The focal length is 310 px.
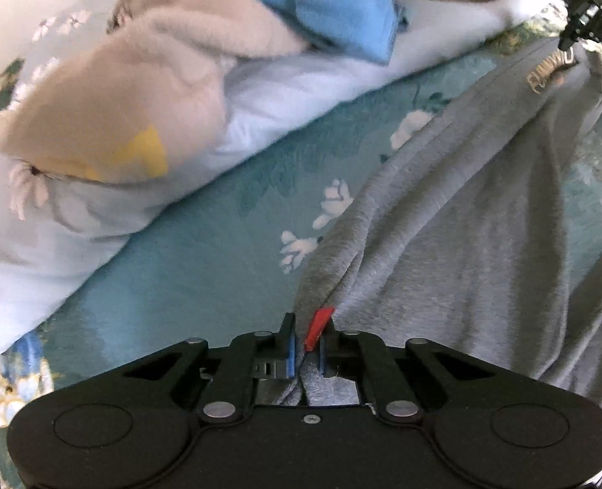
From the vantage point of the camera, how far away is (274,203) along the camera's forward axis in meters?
0.252

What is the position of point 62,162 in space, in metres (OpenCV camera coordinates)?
(-0.185, -0.062, 0.183)

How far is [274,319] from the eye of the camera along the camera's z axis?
0.215m

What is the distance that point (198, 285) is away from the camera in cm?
23.1

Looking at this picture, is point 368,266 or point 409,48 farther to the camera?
point 409,48

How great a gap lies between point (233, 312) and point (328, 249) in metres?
0.098

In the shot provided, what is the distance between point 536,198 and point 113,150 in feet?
1.059

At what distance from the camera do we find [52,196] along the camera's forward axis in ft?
0.659

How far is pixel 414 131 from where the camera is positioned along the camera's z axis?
0.264 meters

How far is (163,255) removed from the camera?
24.4cm

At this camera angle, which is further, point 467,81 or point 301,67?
point 467,81

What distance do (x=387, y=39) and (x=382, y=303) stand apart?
0.191 meters

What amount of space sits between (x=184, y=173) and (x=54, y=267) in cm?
14.2

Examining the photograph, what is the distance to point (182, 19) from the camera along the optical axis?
0.510ft

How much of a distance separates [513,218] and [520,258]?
32 millimetres

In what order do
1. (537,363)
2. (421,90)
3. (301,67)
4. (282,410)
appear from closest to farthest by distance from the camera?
(282,410)
(537,363)
(301,67)
(421,90)

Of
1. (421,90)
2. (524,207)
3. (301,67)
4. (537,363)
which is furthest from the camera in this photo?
(421,90)

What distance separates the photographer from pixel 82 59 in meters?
0.136

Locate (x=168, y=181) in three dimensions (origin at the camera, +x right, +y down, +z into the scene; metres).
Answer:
(-0.106, -0.050, 0.230)

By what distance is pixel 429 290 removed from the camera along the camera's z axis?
0.620 ft

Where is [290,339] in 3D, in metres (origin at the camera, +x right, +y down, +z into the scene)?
(-0.004, 0.035, 0.111)

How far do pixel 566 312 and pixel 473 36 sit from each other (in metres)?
0.349

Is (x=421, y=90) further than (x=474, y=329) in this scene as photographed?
Yes
